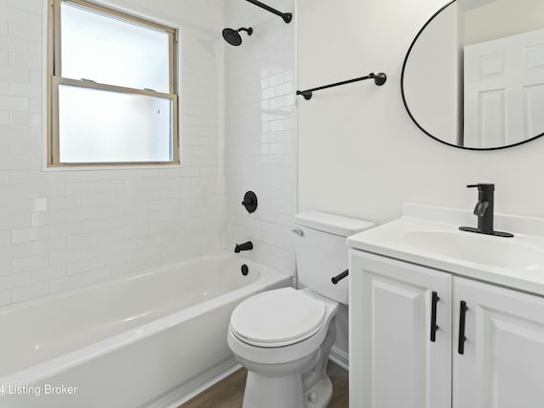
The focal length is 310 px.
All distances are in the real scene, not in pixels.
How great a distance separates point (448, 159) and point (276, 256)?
1.27 metres

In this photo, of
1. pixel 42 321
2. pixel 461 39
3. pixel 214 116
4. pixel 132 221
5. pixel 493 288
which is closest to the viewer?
pixel 493 288

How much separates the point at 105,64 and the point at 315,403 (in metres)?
2.38

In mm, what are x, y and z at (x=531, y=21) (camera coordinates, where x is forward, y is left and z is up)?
(1100, -928, 653)

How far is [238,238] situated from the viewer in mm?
2544

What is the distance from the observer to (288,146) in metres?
2.03

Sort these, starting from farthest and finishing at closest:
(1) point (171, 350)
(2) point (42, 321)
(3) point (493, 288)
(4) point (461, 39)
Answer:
1. (2) point (42, 321)
2. (1) point (171, 350)
3. (4) point (461, 39)
4. (3) point (493, 288)

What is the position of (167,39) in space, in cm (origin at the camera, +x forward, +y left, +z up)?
(232, 78, 123)

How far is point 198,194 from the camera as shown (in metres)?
2.50

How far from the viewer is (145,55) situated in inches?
88.8

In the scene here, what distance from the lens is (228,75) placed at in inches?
99.5

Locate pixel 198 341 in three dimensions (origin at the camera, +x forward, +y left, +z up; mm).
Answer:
(1604, 379, -710)

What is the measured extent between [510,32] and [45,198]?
7.80 feet

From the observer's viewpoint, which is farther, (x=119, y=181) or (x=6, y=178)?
(x=119, y=181)

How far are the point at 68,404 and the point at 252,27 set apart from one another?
241cm

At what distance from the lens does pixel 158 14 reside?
217 centimetres

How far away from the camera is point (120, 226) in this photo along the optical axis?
2.12 meters

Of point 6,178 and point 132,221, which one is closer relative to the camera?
point 6,178

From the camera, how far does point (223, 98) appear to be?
2.59 meters

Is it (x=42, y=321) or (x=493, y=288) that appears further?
(x=42, y=321)

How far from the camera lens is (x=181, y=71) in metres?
2.33

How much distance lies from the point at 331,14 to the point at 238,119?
102 cm

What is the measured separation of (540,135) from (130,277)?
7.57 feet
